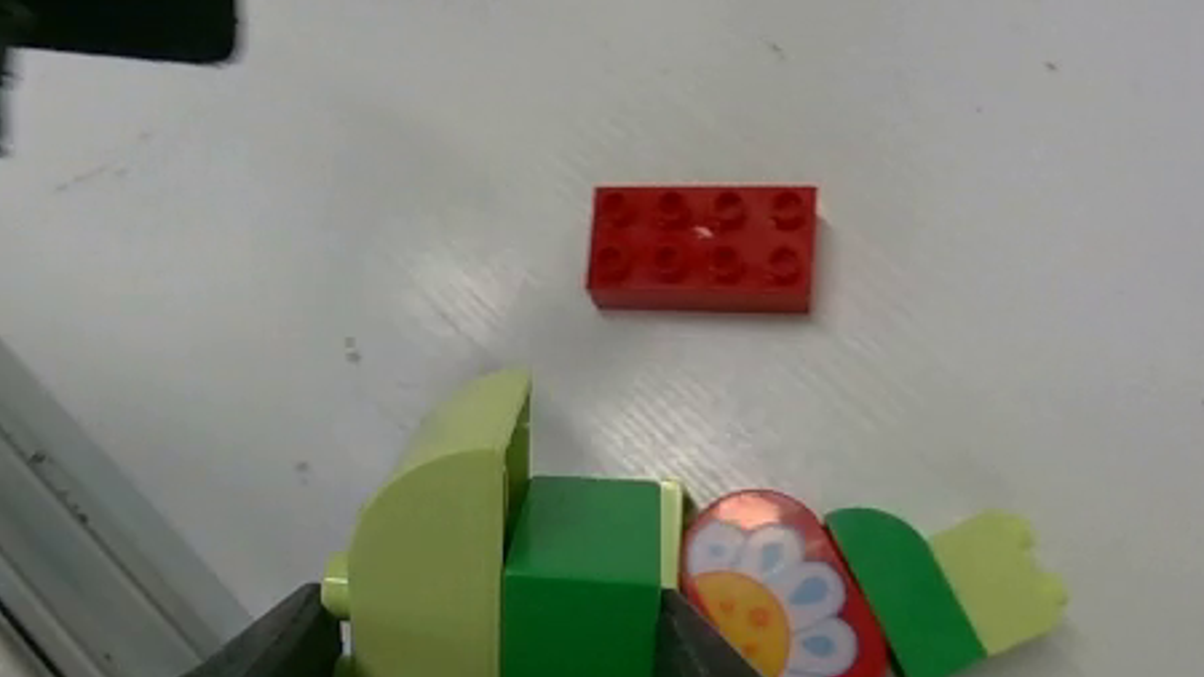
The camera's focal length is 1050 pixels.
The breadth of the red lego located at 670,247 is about 1.3 inches.
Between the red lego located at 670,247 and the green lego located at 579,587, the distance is 7.3 inches.
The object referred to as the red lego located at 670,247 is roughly 2.4 inches long.
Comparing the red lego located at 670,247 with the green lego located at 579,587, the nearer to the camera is the green lego.
